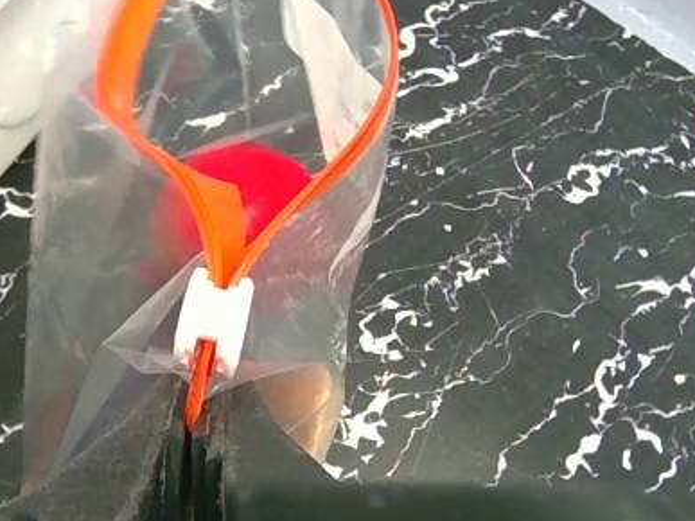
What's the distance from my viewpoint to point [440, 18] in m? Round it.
0.63 metres
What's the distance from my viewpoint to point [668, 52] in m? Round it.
0.66 metres
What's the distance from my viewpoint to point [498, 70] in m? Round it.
0.60 metres
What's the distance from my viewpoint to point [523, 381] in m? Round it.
0.43 metres
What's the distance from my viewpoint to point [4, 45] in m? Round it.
0.36 metres
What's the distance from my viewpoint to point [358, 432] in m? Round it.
0.39 metres
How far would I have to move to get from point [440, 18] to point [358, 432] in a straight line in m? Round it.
0.37 metres
